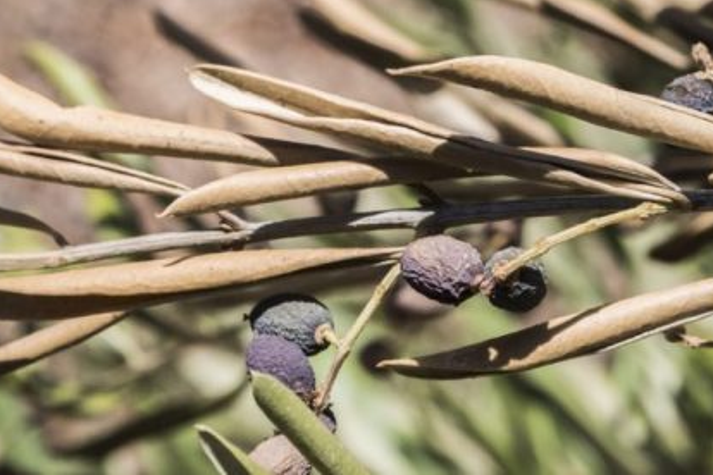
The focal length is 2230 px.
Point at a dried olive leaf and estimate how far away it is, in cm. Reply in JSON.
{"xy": [374, 174], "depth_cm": 30.9}
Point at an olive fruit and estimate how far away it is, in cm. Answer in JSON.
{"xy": [441, 269], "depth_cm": 29.9}
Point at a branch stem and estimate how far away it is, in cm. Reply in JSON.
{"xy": [355, 334], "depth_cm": 29.1}
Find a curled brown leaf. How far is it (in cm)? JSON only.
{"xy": [391, 131], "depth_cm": 29.8}
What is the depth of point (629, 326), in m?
0.302
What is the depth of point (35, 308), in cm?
30.5
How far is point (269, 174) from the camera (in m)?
0.305
